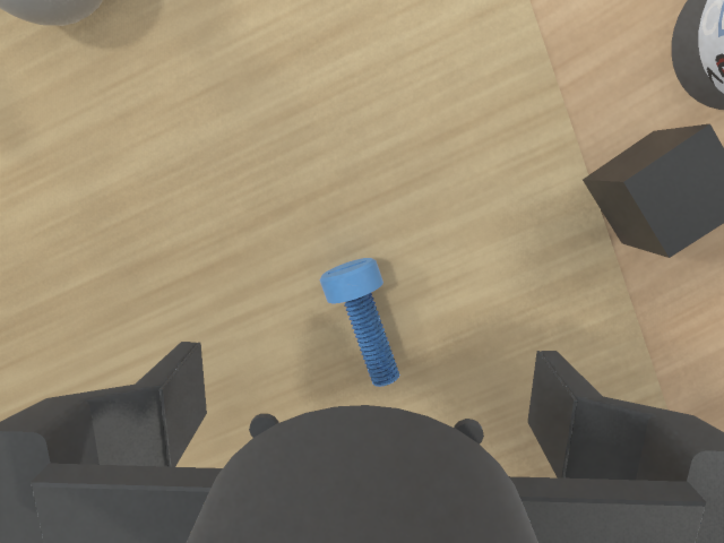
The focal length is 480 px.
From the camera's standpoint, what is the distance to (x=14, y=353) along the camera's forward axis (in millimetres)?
204

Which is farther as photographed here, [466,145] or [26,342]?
[26,342]

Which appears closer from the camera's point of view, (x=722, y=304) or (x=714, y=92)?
(x=714, y=92)

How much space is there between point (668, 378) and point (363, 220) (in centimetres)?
14.6

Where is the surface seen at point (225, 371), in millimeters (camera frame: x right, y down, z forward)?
(-58, 43, 204)

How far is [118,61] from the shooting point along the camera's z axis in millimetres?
178

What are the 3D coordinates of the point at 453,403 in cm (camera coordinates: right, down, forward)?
(3.9, 5.7, 20.6)

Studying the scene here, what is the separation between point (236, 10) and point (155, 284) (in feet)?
0.361

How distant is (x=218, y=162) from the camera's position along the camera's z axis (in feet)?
0.608

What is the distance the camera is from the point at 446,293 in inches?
7.69

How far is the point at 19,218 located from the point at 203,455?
0.408ft

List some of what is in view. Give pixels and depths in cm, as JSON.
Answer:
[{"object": "bolt", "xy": [363, 315], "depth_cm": 18.1}, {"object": "cube", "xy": [663, 189], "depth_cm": 15.5}]

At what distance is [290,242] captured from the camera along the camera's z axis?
192mm

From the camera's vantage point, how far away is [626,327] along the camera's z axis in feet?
0.647

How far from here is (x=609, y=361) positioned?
0.200 meters

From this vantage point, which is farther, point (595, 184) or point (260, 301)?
point (260, 301)

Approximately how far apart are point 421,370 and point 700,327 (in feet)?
0.383

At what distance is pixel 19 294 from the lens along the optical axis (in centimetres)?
19.8
